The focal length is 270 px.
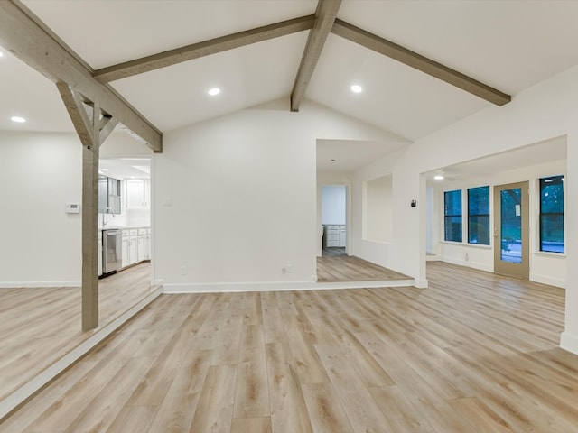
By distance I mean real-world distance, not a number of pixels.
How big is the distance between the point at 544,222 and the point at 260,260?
18.0 feet

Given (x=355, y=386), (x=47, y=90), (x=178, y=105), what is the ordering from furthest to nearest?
1. (x=178, y=105)
2. (x=47, y=90)
3. (x=355, y=386)

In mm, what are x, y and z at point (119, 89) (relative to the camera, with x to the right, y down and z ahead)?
(-1849, -1386, 2920)

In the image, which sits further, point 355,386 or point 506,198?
point 506,198

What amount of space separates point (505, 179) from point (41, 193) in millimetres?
8789

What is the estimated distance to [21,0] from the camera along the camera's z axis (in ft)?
5.60

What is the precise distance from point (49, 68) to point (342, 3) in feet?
8.30

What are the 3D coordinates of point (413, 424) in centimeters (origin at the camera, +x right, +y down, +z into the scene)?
(72, 121, 155)

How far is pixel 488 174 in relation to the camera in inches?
247

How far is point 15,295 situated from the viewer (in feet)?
12.1

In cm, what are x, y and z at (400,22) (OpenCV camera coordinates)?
(109, -190, 260)

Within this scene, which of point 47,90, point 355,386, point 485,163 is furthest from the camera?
point 485,163

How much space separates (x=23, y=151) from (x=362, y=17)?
5.13 meters

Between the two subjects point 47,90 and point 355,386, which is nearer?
point 355,386

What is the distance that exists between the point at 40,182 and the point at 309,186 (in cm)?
421

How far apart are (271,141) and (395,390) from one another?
12.2 ft

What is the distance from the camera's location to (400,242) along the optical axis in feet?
16.9

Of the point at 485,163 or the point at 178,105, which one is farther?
the point at 485,163

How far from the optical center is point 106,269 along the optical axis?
4855 millimetres

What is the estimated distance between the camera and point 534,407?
169cm

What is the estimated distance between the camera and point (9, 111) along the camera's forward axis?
330 centimetres

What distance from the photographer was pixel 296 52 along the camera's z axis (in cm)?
334

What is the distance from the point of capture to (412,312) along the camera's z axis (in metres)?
3.41
